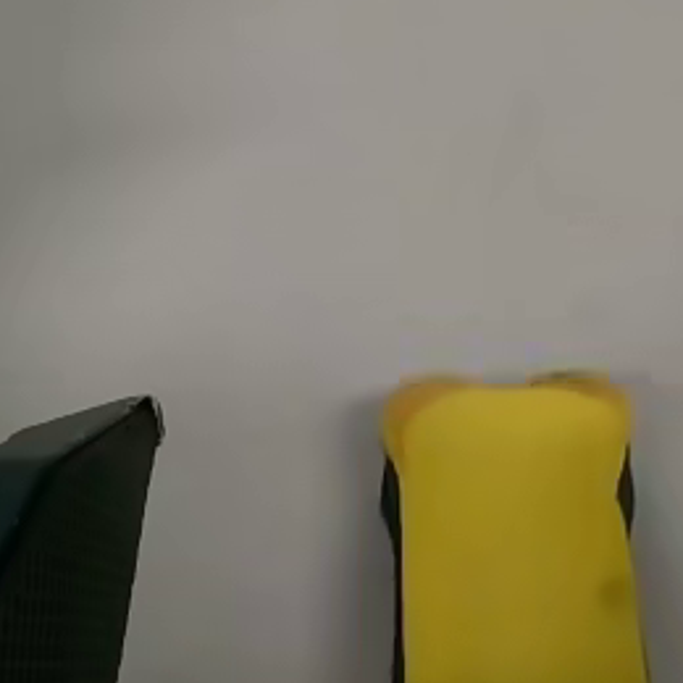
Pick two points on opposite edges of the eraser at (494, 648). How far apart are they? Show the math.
True size ≈ 3.2 cm
Opposite edges: (394, 650), (646, 646)
Apparent size = sqrt((646 - 394)^2 + (650 - 646)^2) = 252 px
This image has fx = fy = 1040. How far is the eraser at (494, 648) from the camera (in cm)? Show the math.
Depth = focal length * true size / apparent size = 1040 * 3.2 / 252 = 13.2 cm
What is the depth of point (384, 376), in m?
0.173
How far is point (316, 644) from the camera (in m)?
0.151
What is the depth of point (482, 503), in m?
0.142
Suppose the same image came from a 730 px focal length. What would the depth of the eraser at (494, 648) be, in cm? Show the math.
Depth = focal length * true size / apparent size = 730 * 3.2 / 252 = 9.3 cm
